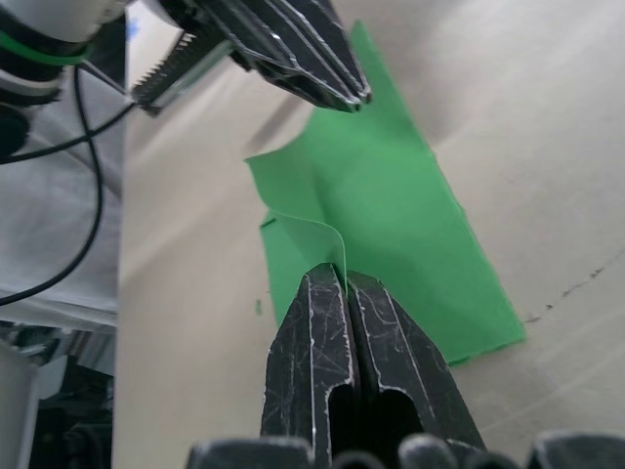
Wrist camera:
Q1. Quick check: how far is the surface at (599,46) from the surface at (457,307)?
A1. 0.081 m

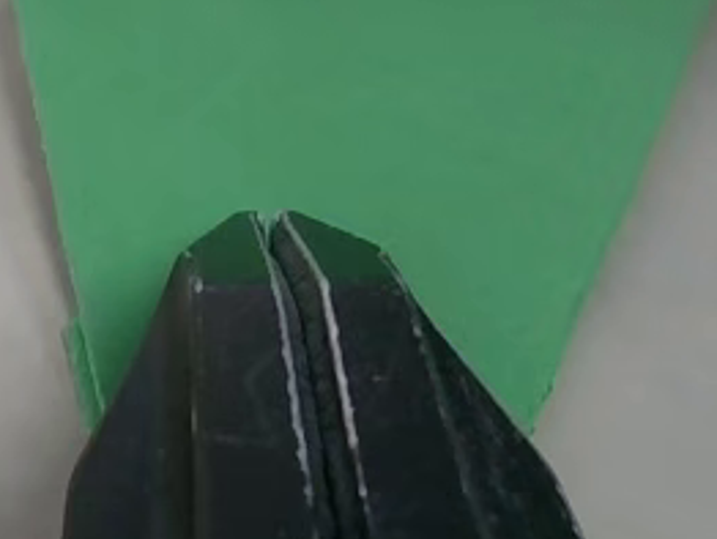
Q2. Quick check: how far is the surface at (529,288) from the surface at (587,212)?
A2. 0.012 m

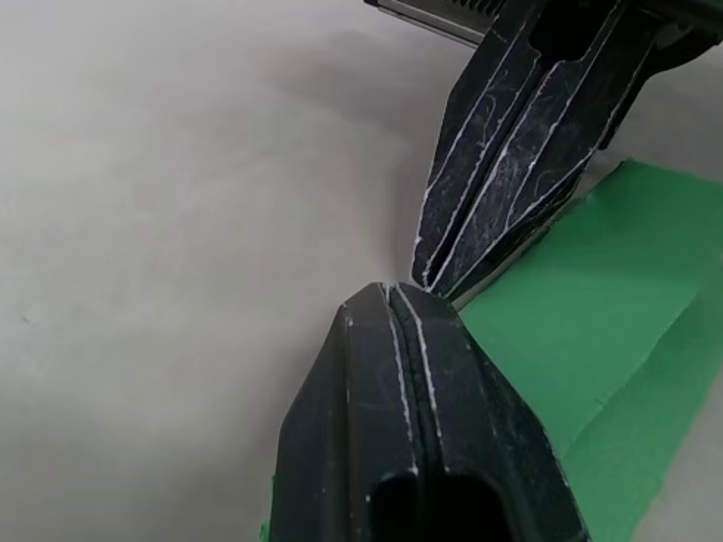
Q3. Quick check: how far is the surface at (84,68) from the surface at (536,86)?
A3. 0.120 m

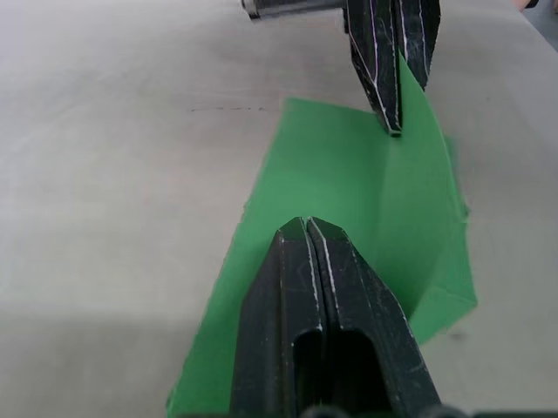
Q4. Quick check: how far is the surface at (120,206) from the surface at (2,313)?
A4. 0.040 m

